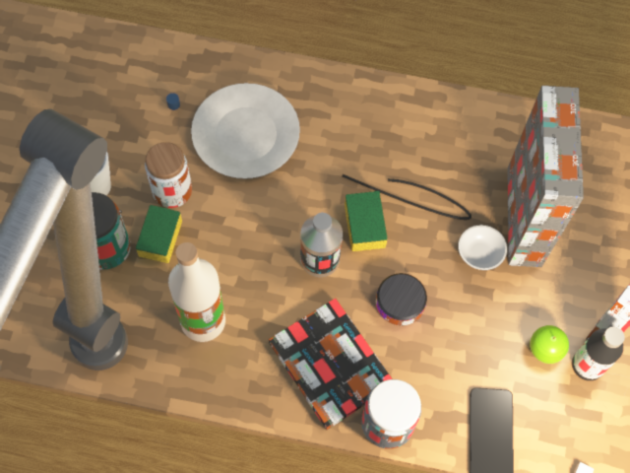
How far does the point at [197, 466] lie from the point of view of this shot (m)? ~2.39 meters
Relative to the camera, is the point at [241, 163] nearer than the jar near [391, 414]? (yes/no) no
How far does the bottle near [197, 295] lie from the point of view of this shot (m)? ~1.55 meters
Tell me the distance from the viewpoint to the can near [401, 299]. Use m. ~1.73 meters
How far away does the point at [173, 149] sit from the point where this was shot (m)? ~1.74 meters
closer to camera: the point at [537, 186] or the point at [191, 103]? the point at [537, 186]
The point at [98, 314] is how far from the camera (m)? ~1.57 meters
